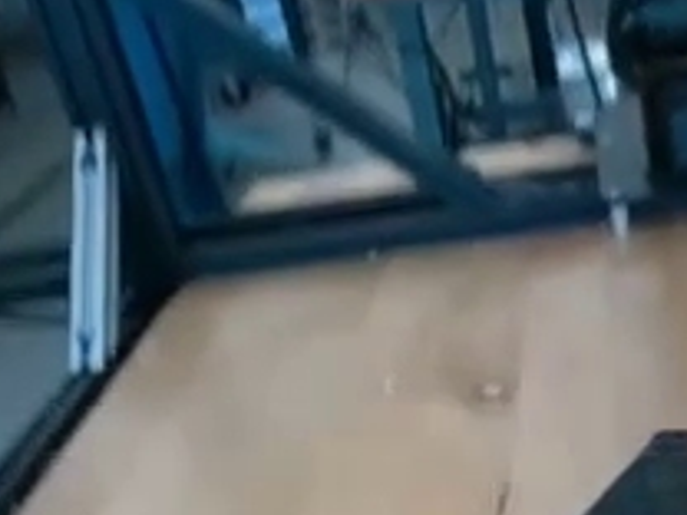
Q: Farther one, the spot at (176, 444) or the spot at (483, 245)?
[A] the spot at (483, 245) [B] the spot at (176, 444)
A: A
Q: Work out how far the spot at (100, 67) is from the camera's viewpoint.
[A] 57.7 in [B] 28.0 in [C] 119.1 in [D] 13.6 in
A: B
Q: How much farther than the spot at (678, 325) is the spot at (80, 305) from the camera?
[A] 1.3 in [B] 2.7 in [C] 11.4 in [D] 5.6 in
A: D
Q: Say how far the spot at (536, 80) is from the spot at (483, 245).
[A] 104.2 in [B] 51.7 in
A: A
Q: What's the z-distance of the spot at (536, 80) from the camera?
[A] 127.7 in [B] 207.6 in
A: A
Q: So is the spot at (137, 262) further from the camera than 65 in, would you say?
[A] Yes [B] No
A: B
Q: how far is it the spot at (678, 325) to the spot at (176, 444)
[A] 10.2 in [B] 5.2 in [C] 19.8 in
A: A
